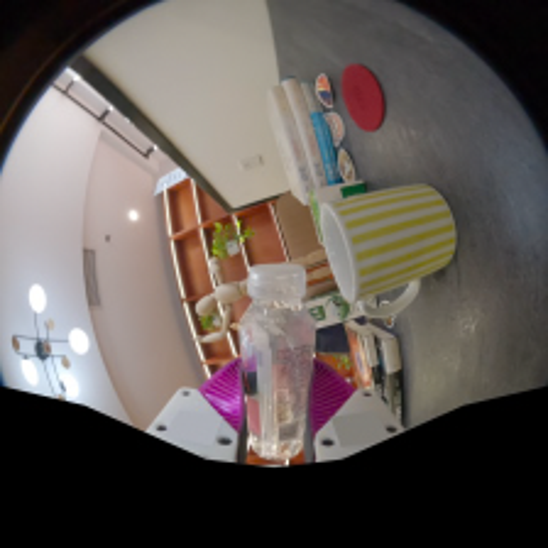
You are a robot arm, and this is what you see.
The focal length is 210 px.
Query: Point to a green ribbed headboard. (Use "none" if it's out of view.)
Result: none
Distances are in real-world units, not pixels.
Query: What distance separates point 351,309 from point 265,262? Reply in plain English.
Result: Around 211.7 cm.
Query: How far away from the viewer does the mug sit? Reply in plain English. (Use "none" if it's out of view.)
Result: That's 12.0 cm.
